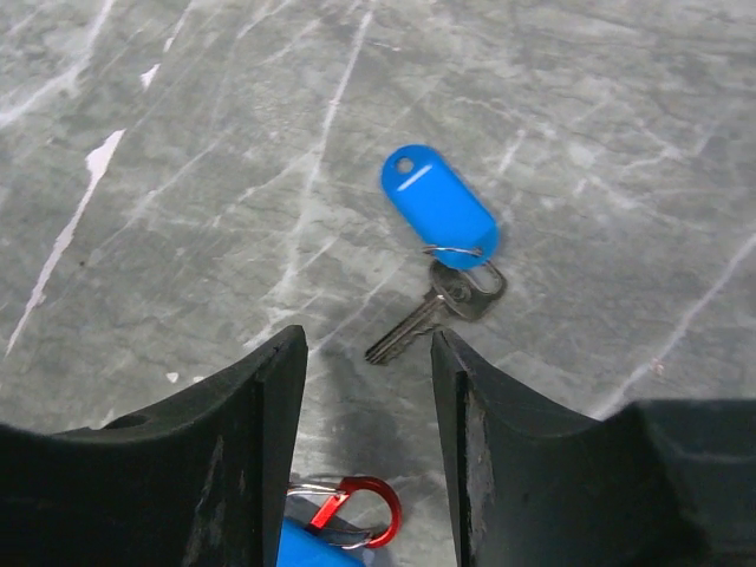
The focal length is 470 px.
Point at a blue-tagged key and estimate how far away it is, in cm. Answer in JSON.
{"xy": [431, 197], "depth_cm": 15.1}
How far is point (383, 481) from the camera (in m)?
0.153
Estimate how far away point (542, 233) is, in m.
0.150
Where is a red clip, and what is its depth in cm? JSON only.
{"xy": [350, 484], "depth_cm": 15.2}
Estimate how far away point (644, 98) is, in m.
0.148
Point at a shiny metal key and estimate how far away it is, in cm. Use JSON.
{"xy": [455, 294], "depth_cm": 15.3}
